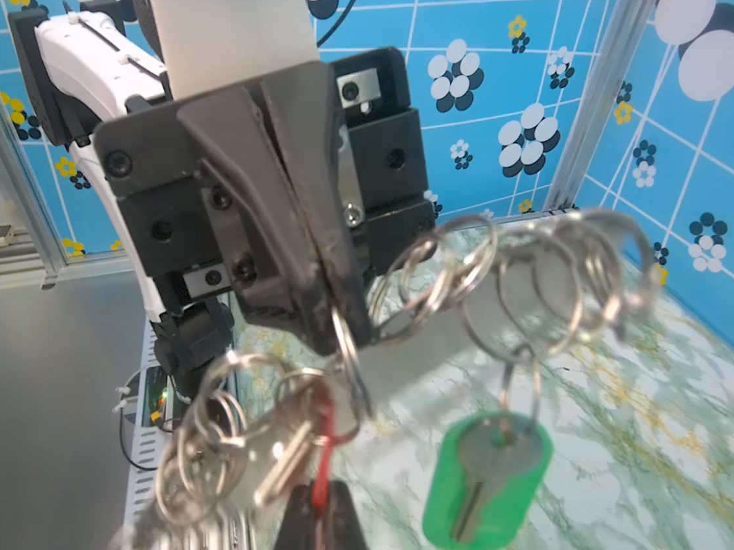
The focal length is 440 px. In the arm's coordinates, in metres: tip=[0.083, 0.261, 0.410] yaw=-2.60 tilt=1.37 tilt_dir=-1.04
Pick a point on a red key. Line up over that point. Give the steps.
Red key: at (322, 469)
Where the gripper would land: below the picture
Gap right in the picture ≈ 0.003 m
Gap up in the picture ≈ 0.004 m
Picture right, in the arm's axes = (cos(yaw), sin(yaw)) = (cos(-2.60), sin(-2.60)) = (-0.857, -0.516)
Picture up, in the arm's axes = (-sin(yaw), cos(yaw)) = (0.516, -0.857)
Move = gap right · picture right + gap up · picture up = 0.003 · (-0.857, -0.516) + 0.004 · (0.516, -0.857) = (-0.001, -0.005) m
Target = tip + move = (0.083, 0.261) + (-0.001, -0.005) = (0.082, 0.256) m
Distance to move = √((-0.001)² + (-0.005)²) = 0.005 m
Lined up already (within 0.02 m)? 0.005 < 0.02, so yes
